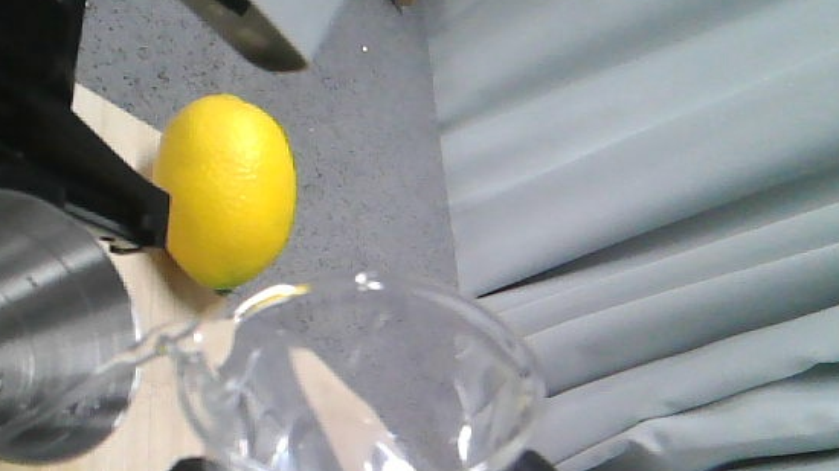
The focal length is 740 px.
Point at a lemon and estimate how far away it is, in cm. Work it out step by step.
Position in the image: (225, 165)
Endpoints: (209, 97), (245, 281)
Apparent size = sqrt((245 - 209)**2 + (281 - 97)**2) = 187 px
Physical size ~ 8.1 cm
Distance from the camera = focal length * physical size / apparent size = 740 * 8.1 / 187 = 32.1 cm
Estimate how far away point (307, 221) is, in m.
0.498
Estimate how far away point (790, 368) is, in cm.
50.1
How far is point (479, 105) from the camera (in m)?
0.767
